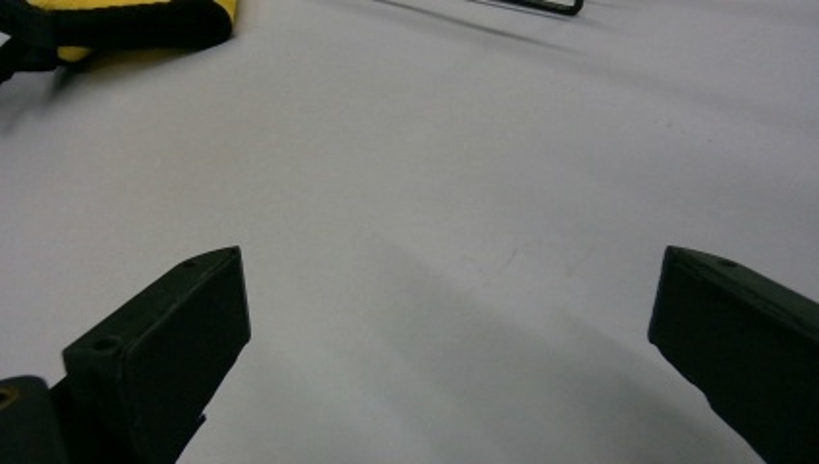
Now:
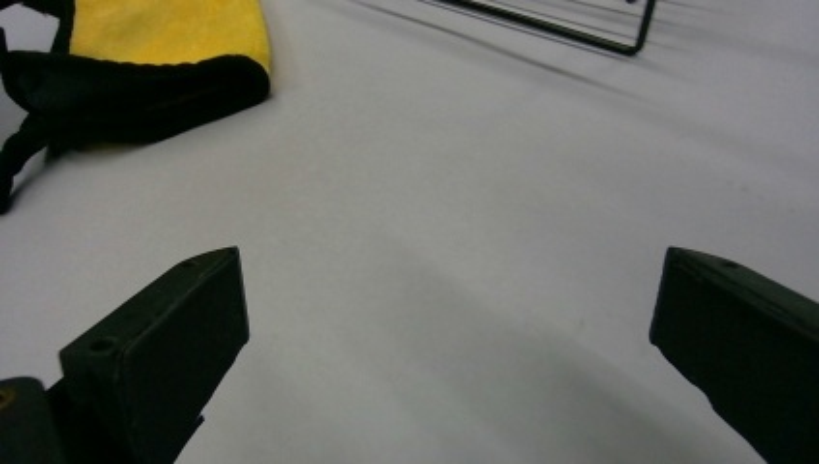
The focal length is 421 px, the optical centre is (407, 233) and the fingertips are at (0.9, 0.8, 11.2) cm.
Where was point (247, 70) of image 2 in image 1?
[211, 11]
